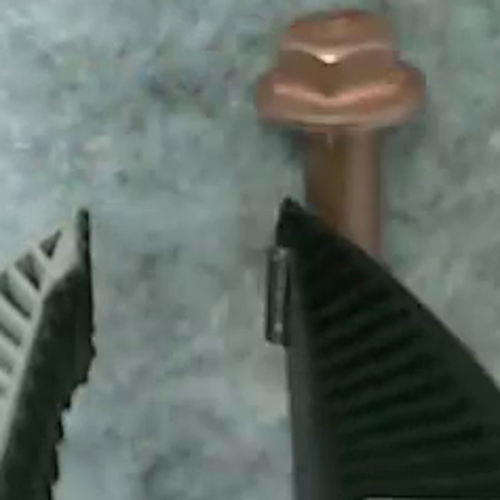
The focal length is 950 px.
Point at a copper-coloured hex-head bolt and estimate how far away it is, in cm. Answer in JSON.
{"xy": [338, 83], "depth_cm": 12.3}
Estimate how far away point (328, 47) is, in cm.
12.4
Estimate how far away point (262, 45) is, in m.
0.132
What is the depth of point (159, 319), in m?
0.143
